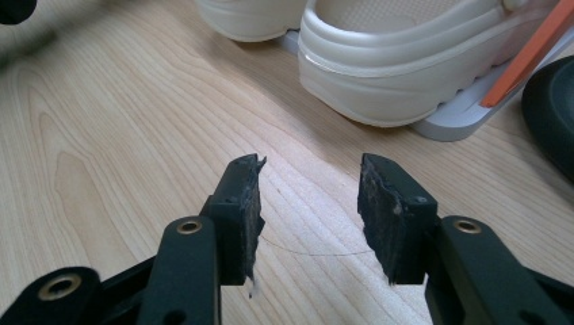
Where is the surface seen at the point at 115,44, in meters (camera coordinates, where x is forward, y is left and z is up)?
(0.289, 0.169, 0.117)

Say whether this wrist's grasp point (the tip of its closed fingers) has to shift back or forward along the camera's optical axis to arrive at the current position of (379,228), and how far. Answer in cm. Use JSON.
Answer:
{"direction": "back", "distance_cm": 2.4}

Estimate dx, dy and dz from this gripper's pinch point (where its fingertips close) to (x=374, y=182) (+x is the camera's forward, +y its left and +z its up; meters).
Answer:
(-0.022, -0.018, 0.000)

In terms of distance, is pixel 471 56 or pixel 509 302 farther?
pixel 471 56

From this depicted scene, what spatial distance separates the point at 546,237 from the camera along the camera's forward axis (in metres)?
0.14

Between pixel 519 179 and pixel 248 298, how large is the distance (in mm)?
151

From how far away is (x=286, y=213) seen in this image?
0.16 meters

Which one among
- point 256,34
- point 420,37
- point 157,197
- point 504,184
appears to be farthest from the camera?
point 256,34

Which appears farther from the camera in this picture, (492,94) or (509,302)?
(492,94)

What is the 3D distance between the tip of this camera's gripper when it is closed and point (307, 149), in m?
0.07

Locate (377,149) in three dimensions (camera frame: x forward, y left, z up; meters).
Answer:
(0.176, -0.054, 0.008)

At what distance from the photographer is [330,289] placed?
0.449 ft

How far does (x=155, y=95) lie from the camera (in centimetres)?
23.6

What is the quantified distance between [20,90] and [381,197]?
0.34m

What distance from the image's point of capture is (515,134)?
0.17 metres

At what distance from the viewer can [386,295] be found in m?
0.13

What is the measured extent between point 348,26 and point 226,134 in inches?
4.02

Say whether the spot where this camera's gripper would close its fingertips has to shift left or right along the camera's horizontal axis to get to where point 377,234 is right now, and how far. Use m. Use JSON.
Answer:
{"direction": "right", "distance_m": 0.019}

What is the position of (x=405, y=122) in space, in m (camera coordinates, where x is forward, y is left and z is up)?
(0.159, -0.064, 0.021)

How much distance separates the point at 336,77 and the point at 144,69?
19.3 centimetres

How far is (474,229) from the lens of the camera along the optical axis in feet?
0.22

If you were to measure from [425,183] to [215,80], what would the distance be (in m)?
0.17

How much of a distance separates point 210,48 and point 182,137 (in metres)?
0.10

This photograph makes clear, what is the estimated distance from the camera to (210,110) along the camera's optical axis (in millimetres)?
216

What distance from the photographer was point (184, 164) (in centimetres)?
19.1

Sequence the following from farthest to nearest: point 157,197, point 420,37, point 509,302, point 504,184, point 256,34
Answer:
1. point 256,34
2. point 157,197
3. point 504,184
4. point 420,37
5. point 509,302

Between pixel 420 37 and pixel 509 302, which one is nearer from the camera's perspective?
pixel 509 302
